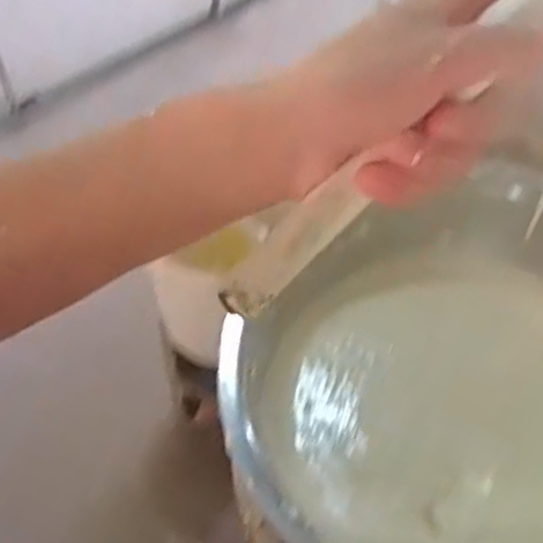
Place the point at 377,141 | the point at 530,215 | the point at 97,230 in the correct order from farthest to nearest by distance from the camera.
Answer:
the point at 530,215 → the point at 97,230 → the point at 377,141

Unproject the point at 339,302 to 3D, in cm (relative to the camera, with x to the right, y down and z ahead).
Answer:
(8.8, 4.2, 103.0)

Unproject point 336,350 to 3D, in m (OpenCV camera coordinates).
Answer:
(0.086, 0.106, 1.029)

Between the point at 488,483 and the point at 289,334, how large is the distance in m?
0.32

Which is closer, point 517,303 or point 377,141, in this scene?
point 377,141

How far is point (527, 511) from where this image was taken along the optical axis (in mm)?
963

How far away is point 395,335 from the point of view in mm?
1037

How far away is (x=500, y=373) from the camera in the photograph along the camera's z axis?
102.1 centimetres

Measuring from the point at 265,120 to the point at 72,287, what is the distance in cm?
12.3

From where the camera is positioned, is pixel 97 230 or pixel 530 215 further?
pixel 530 215

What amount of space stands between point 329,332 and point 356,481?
7.81 inches

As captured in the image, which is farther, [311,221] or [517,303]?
[517,303]

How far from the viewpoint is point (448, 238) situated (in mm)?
1037

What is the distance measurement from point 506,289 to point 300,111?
0.79 m

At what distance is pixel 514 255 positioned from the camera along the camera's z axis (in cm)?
102.6

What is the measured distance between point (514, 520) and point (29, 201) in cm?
82.5

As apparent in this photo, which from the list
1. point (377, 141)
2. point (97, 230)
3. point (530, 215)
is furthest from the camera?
point (530, 215)

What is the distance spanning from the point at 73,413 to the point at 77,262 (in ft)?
4.42

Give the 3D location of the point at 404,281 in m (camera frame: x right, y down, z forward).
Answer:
(0.175, 0.015, 1.037)

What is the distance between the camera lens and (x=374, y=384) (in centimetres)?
103.1

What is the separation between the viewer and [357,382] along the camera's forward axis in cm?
102.9

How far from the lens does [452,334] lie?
103.5 cm

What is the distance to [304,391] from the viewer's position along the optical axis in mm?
1015
